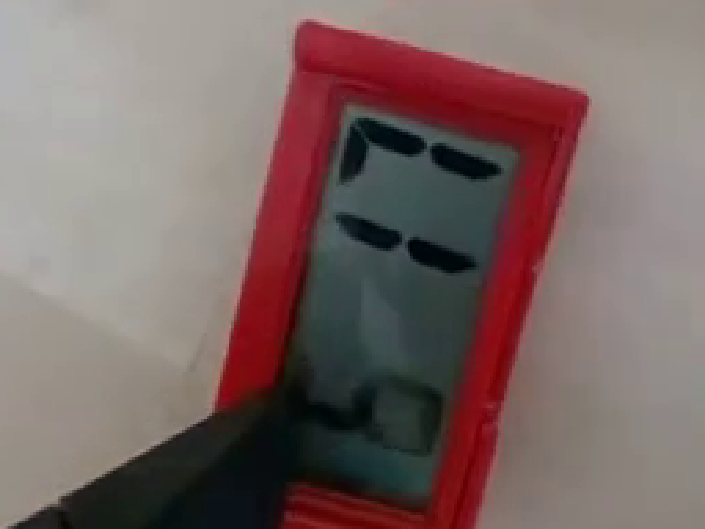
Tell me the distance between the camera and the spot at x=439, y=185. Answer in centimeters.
10.3 cm
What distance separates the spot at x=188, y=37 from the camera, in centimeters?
12.1 cm
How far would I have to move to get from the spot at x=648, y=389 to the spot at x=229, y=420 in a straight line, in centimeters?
5.5 cm
